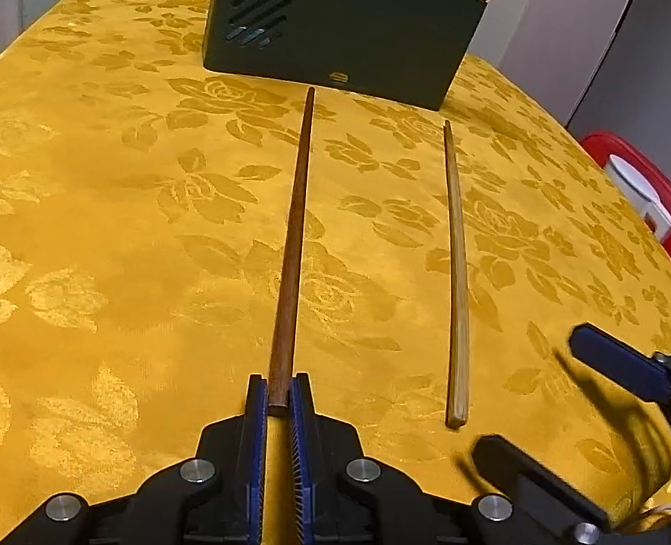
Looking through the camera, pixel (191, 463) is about 7.9 cm away.
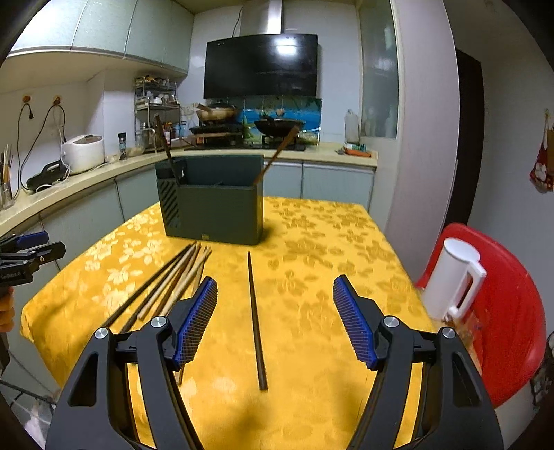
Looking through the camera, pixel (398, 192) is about 77.2 cm away.
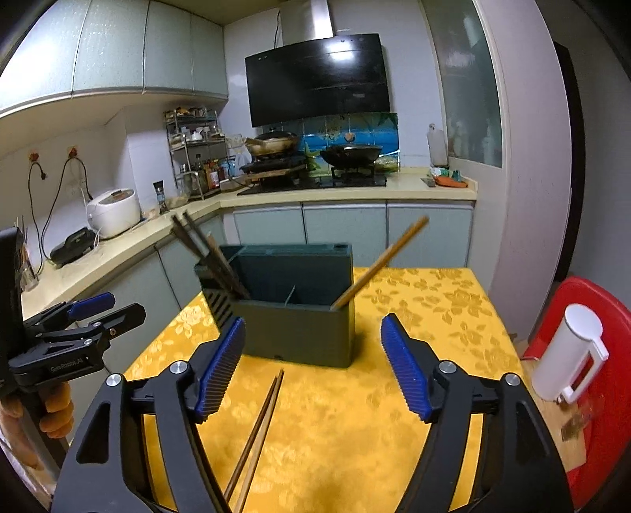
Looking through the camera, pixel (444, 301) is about 42.4 cm away.
